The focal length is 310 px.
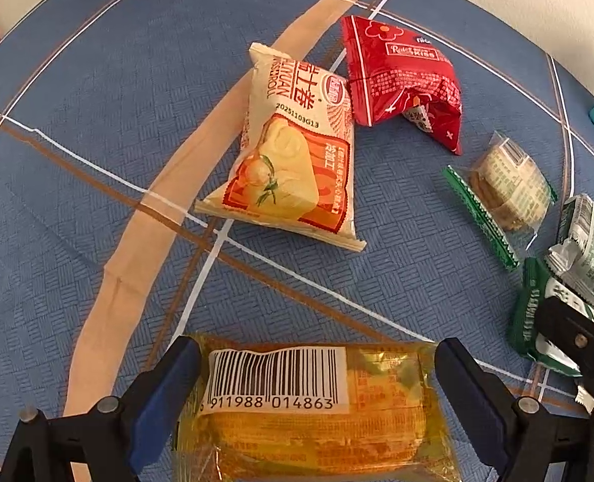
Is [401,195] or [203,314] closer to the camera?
[203,314]

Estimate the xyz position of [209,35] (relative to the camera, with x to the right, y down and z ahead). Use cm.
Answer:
(-6.4, -14.5, 17.7)

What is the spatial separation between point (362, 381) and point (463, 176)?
0.421 feet

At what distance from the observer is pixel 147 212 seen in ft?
0.444

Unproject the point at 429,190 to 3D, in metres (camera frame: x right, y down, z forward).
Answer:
(0.070, -0.028, 0.153)

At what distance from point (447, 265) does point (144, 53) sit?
0.234 meters

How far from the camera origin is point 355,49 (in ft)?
0.450

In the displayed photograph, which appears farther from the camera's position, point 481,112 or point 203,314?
point 481,112

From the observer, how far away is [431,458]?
7.7cm

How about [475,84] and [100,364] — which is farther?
[475,84]

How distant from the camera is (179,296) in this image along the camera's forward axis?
0.415ft

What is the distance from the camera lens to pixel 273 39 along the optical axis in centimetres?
17.8

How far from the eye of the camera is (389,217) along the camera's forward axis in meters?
0.146

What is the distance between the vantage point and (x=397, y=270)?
139mm

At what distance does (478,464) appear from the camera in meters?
0.112

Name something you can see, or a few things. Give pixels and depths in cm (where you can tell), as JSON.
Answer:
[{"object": "blue plaid cloth", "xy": [64, 161], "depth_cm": 14.1}, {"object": "yellow see-through packet", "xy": [317, 419]}, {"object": "red packet", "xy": [398, 81], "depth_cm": 12.5}, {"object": "cream roll packet", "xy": [292, 161], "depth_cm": 11.5}]

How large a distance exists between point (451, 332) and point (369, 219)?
0.069m

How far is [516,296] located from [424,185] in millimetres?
83
